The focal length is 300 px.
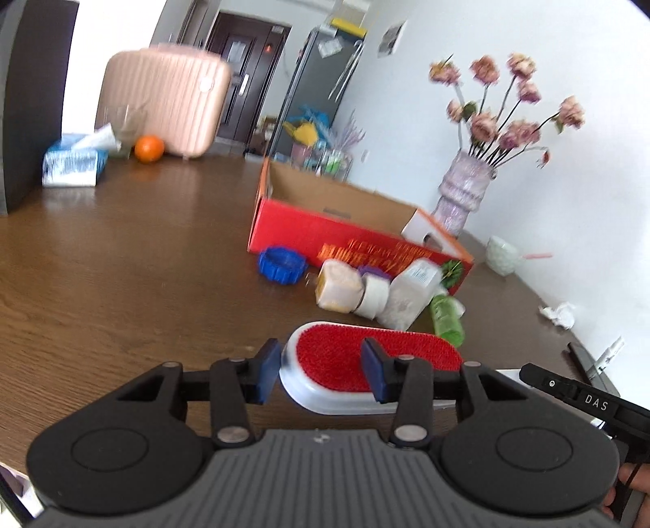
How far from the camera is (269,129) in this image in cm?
371.5

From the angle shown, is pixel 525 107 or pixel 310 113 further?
pixel 310 113

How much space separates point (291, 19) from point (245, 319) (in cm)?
506.0

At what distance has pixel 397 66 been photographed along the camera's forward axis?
178.8 centimetres

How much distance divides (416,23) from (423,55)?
1.467ft

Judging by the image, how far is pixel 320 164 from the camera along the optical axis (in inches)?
86.50

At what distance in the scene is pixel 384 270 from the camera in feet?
1.340

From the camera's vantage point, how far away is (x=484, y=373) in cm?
8.6

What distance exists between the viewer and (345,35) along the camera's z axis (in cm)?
251.3

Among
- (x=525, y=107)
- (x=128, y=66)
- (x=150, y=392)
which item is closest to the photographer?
(x=150, y=392)

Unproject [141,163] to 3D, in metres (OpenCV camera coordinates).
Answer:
(-0.363, -0.216, 0.500)

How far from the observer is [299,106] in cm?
267.6

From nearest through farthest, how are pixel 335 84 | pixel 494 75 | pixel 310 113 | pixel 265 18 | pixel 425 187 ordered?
pixel 494 75 → pixel 425 187 → pixel 310 113 → pixel 335 84 → pixel 265 18

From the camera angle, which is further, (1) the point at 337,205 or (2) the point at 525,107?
(2) the point at 525,107

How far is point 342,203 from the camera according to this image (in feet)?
1.912

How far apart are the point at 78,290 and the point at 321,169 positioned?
2163 millimetres

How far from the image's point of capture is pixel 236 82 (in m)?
3.908

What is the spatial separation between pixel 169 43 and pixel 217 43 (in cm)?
165.1

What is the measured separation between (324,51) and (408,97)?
5.205ft

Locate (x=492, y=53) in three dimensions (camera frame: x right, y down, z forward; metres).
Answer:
(0.744, -0.956, 0.911)

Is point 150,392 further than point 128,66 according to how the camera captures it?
No

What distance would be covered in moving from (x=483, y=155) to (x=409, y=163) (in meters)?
0.843

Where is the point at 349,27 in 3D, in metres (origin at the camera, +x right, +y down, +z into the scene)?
(0.286, -2.680, 2.523)
